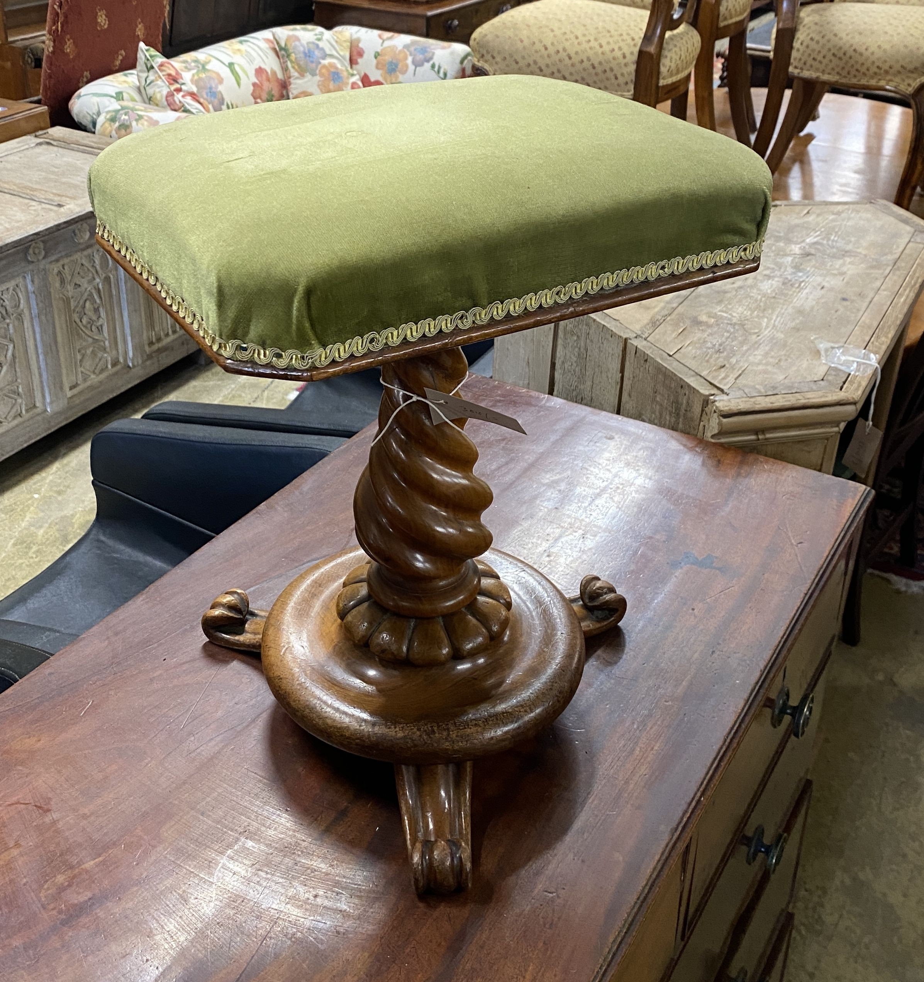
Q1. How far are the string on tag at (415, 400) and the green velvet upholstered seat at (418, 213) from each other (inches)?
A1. 5.8 in

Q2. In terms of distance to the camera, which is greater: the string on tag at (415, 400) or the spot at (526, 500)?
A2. the spot at (526, 500)

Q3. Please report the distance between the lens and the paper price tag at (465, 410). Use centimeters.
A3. 95.1 cm

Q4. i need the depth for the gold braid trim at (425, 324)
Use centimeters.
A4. 84.7 cm

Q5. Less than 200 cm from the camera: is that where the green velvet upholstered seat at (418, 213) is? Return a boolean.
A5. true

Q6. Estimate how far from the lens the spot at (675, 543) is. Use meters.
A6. 1.245 m

